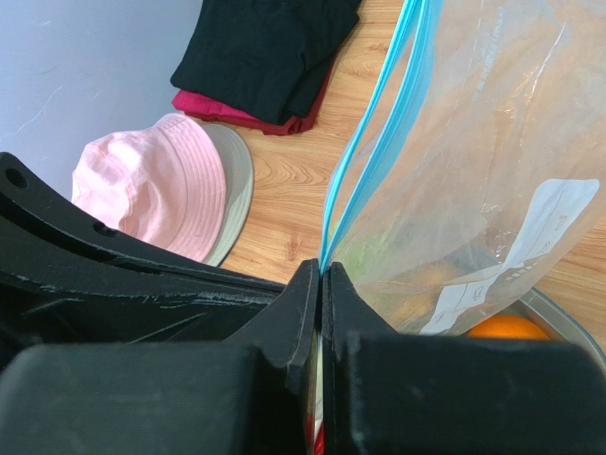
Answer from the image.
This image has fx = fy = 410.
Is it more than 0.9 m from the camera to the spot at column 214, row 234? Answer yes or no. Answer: No
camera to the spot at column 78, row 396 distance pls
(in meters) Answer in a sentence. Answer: In camera coordinates, the spot at column 78, row 396 has a depth of 0.033 m.
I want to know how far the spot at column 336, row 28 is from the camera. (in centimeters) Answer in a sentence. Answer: The range from the camera to the spot at column 336, row 28 is 54.8 cm.
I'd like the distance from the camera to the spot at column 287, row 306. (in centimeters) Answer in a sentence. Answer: The spot at column 287, row 306 has a depth from the camera of 10.3 cm.
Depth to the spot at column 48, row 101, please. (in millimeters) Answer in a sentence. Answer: The spot at column 48, row 101 is at a depth of 611 mm.
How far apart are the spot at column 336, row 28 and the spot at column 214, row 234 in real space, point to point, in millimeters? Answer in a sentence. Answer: The spot at column 336, row 28 and the spot at column 214, row 234 sit about 329 mm from each other.
